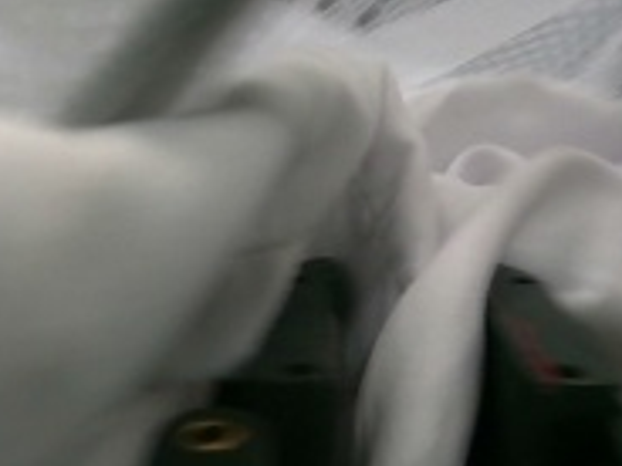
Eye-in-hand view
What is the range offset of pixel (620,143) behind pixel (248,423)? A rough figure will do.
About 3 in

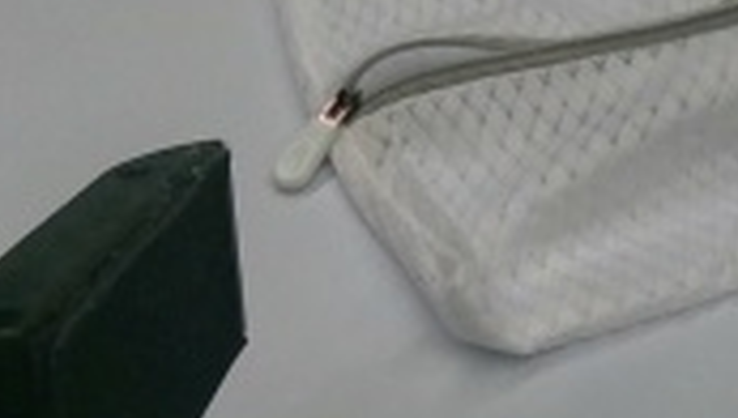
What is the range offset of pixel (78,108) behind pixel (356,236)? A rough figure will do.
About 2 in

